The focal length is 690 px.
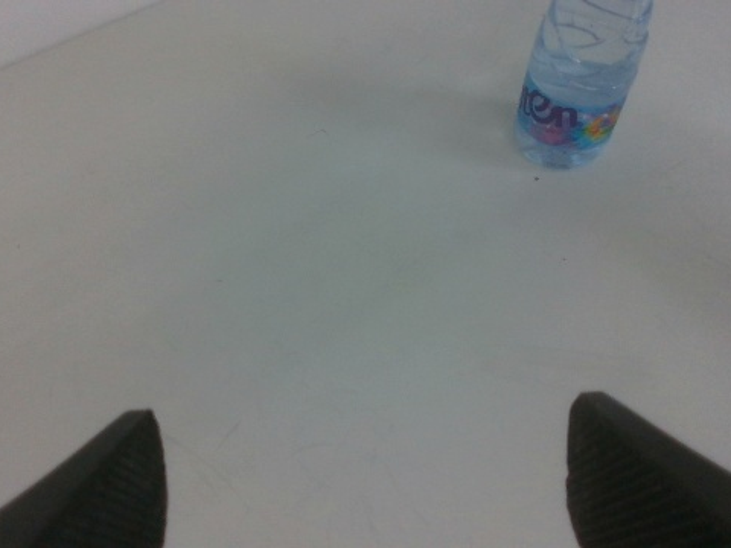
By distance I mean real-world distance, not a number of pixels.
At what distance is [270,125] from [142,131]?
0.310ft

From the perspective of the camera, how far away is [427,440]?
1.190ft

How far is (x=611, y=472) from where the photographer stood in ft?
0.336

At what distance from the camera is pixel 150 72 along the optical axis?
547mm

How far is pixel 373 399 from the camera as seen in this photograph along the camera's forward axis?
0.377 meters

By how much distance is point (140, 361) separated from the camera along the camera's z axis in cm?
39.2

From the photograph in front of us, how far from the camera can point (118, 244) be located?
1.453 ft

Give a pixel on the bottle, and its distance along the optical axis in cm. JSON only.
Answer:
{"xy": [582, 82], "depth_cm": 41.2}

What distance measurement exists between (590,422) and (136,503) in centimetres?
7.0

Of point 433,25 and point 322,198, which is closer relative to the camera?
point 322,198

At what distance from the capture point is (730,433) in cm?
36.4

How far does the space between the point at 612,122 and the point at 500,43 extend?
15.8cm

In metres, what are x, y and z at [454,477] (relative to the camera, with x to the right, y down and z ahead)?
(0.045, 0.103, 0.352)

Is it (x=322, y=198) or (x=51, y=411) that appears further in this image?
(x=322, y=198)

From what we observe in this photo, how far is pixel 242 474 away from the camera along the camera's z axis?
0.353 metres

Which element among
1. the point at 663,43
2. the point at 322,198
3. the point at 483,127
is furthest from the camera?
the point at 663,43

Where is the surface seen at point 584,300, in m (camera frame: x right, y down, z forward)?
(0.129, 0.016, 0.412)

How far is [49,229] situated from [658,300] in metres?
0.385
